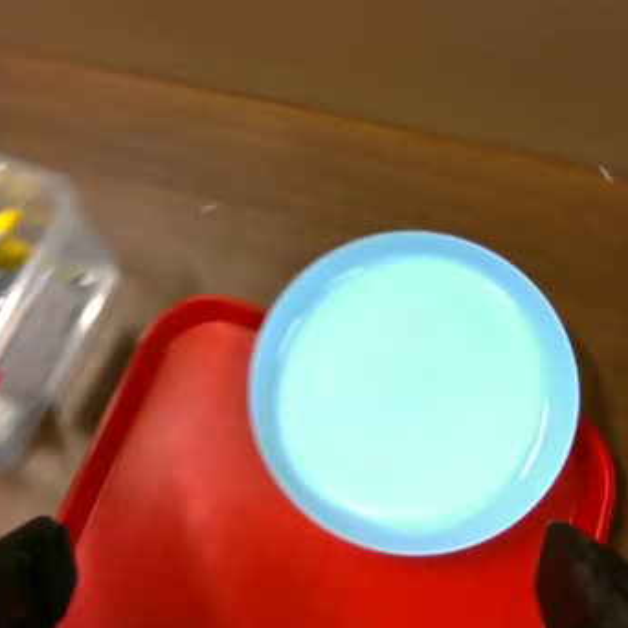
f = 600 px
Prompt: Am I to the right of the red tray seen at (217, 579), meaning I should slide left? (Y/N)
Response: Y

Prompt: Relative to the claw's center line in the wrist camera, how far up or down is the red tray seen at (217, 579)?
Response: 21.0 cm down

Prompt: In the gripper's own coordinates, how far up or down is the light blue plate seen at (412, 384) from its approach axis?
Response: 11.0 cm down

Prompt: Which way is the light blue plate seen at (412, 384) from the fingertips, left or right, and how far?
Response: 6.7 cm right

